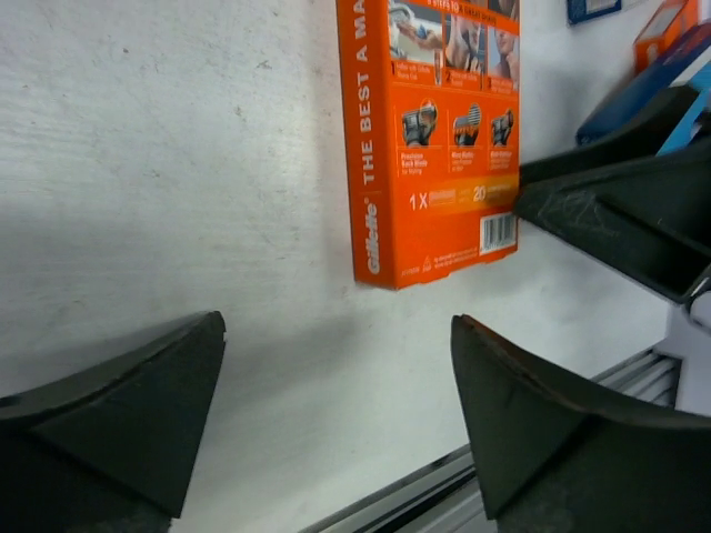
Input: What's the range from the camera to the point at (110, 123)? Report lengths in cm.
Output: Looks like 12.4 centimeters.
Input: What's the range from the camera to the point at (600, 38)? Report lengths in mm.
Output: The point at (600, 38) sits about 334 millimeters away.
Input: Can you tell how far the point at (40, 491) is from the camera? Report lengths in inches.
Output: Approximately 2.5 inches.
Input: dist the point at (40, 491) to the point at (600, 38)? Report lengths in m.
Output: Estimated: 0.418 meters.
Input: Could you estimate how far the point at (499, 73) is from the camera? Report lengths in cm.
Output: Somewhere near 20.5 centimeters.
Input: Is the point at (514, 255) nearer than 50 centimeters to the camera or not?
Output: Yes.
